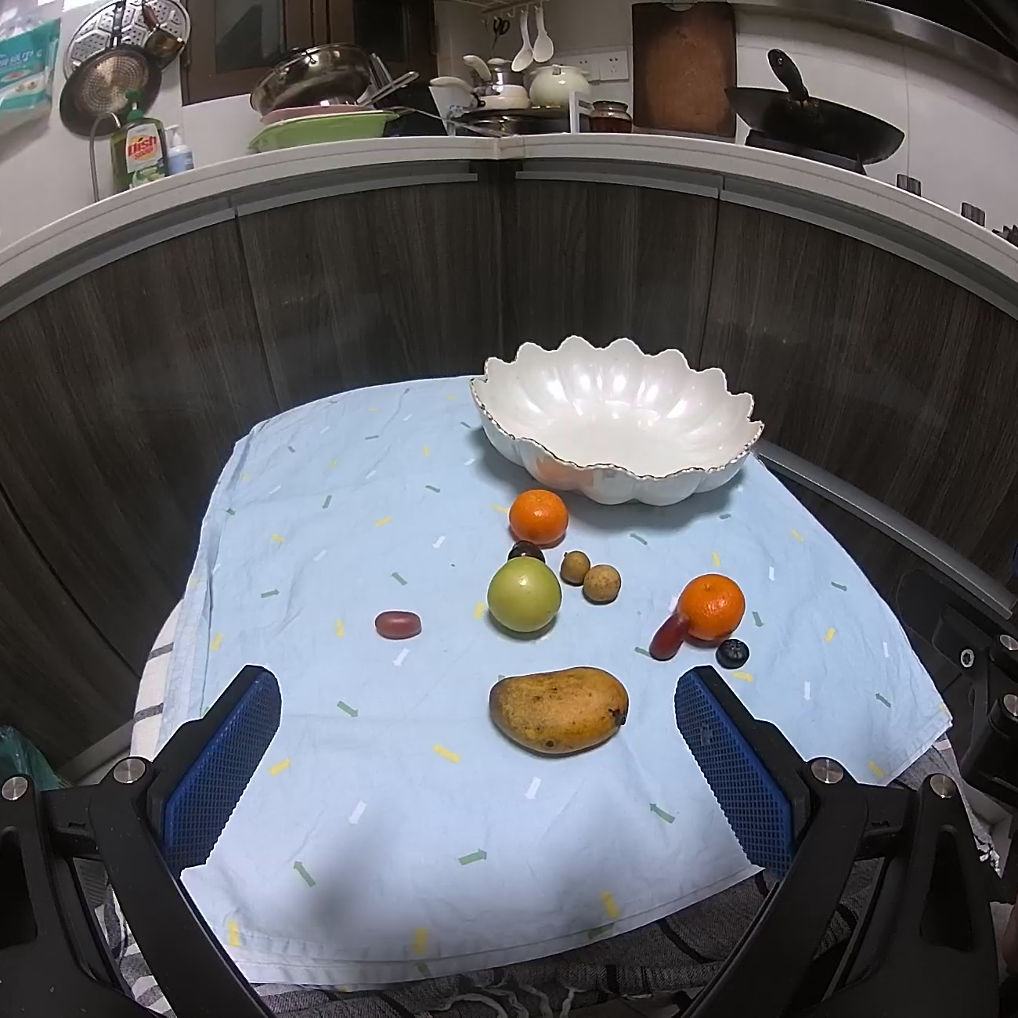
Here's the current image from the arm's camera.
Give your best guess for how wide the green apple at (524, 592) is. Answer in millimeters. 47 millimeters
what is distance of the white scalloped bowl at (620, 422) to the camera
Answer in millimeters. 509 millimeters
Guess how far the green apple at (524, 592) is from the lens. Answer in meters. 0.292 meters
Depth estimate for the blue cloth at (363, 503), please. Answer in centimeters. 42.1 centimeters
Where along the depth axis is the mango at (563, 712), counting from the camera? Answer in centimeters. 23.5 centimeters
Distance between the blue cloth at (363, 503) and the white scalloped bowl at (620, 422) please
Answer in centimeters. 29.2 centimeters
